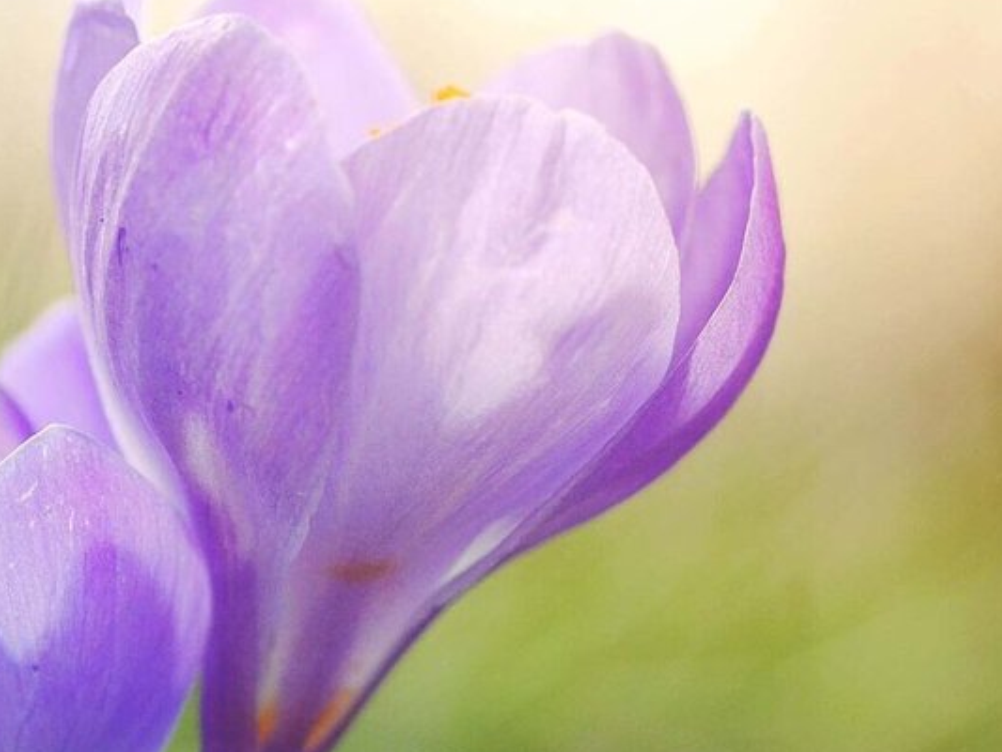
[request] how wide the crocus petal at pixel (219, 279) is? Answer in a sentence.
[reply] I'd say 1.8 cm.
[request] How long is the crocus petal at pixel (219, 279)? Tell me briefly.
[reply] Around 3.7 cm long.
